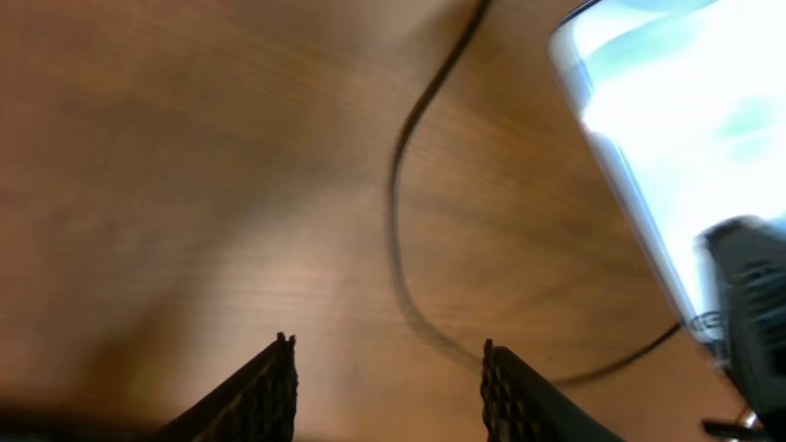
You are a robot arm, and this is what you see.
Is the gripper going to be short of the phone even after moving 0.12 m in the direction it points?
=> nope
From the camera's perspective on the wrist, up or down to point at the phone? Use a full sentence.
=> In the camera picture, the vertical way to aim at the phone is up.
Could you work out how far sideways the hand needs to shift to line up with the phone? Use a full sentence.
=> Measured left/right from the fingertips, the phone sits 0.101 m to the right.
